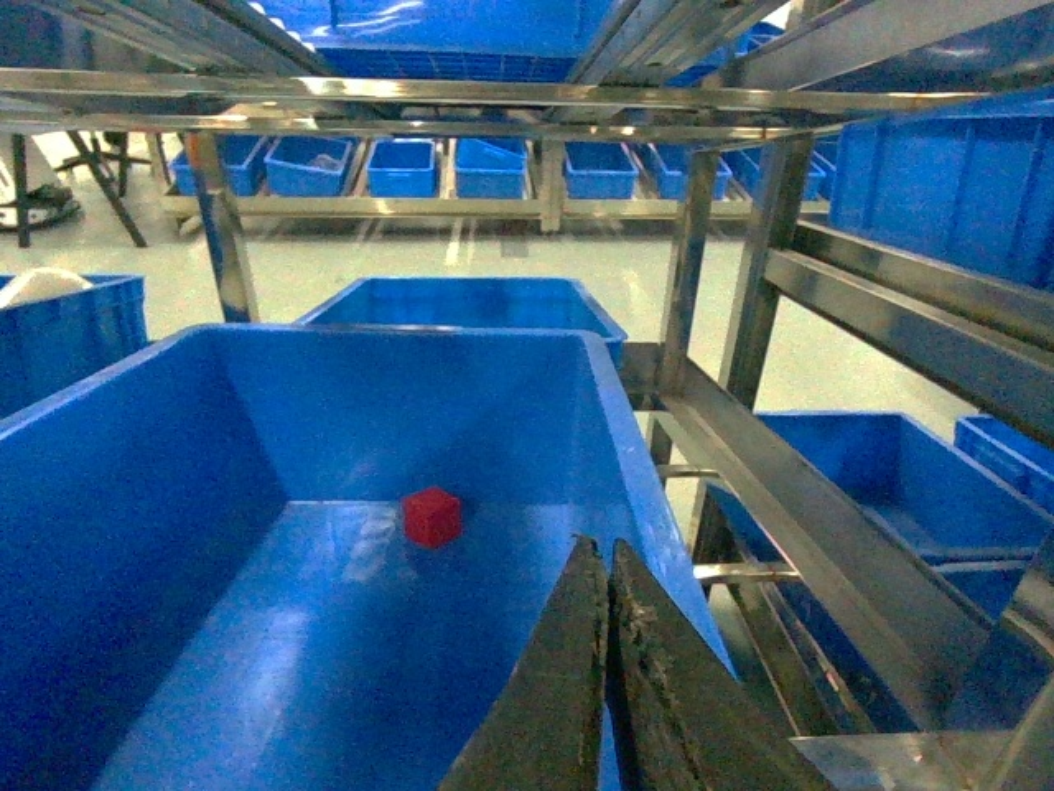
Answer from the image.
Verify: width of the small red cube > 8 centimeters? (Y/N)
N
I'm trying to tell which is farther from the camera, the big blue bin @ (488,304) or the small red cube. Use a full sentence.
Measured from the camera, the farther of the big blue bin @ (488,304) and the small red cube is the big blue bin.
